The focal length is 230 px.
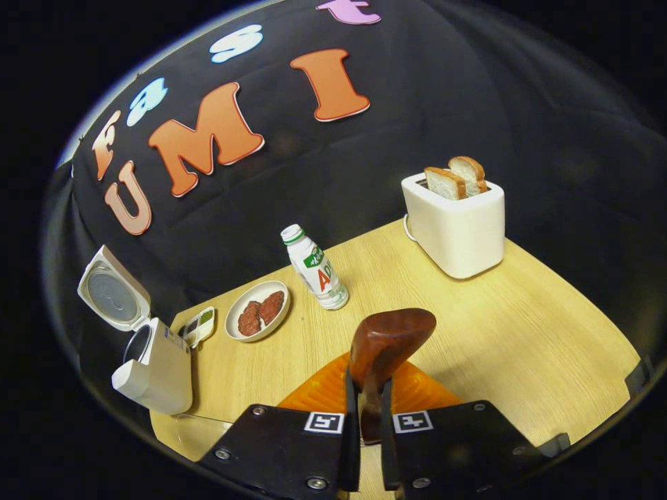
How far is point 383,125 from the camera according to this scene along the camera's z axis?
54.1 cm

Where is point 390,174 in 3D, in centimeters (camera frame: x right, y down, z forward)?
(16.8, -26.2, 62.8)

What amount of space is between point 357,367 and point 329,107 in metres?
0.660

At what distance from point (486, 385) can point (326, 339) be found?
0.916 feet

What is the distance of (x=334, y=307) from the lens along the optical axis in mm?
427

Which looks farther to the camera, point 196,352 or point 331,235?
point 331,235

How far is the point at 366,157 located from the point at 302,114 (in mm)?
239

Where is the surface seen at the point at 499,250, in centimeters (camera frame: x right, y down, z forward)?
(28.2, -0.1, 30.6)

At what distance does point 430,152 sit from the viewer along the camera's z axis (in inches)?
23.06

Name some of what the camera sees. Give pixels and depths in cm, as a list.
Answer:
- wooden spoon (384, 348): 7.5 cm

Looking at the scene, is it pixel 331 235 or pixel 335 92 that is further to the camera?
pixel 331 235

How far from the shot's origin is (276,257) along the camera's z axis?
75.7 cm

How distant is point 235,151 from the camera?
54.8 centimetres

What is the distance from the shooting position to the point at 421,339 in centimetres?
7.4

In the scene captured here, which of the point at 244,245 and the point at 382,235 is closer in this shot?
the point at 382,235

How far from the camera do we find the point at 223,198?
24.62 inches

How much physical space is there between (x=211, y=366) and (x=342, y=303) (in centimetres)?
38.7

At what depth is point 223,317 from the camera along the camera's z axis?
23.36 inches
